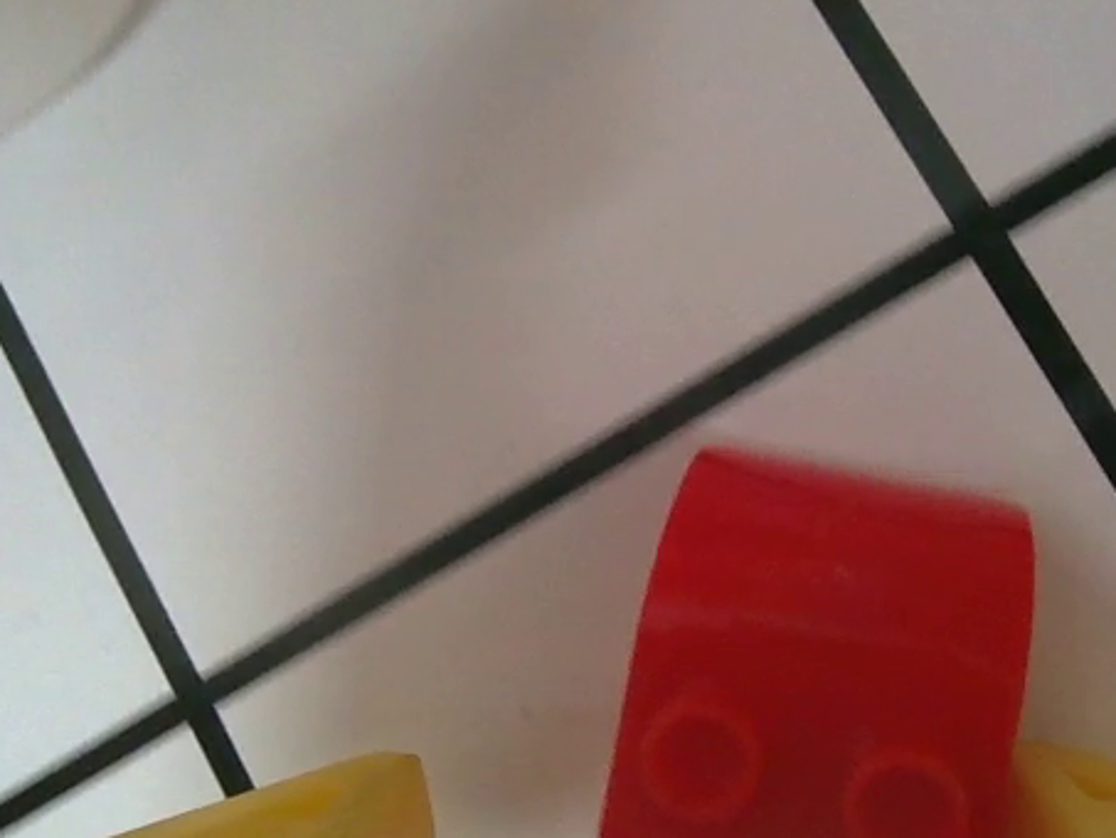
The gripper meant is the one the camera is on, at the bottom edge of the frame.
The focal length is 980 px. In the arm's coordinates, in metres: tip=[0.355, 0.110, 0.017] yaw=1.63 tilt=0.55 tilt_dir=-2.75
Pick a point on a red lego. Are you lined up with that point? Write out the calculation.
Red lego: pixel (814, 760)
Where the gripper would land: (698, 803)
Offset right in the image: about 0.013 m
Offset up in the image: about 0.008 m
Image right, in the arm's axes = (cos(yaw), sin(yaw)) = (cos(1.63), sin(1.63)) = (-0.059, 0.998)
Image up, in the arm's axes = (-sin(yaw), cos(yaw)) = (-0.998, -0.059)
Move = offset right * image right + offset up * image up = 0.013 * (-0.059, 0.998) + 0.008 * (-0.998, -0.059) = (-0.009, 0.013) m
New position = tip + move = (0.355, 0.110) + (-0.009, 0.013) = (0.346, 0.123) m
Distance to move = sqrt((-0.009)^2 + 0.013^2) = 0.016 m
Lined up (within 0.02 m)? 0.016 < 0.02, so yes
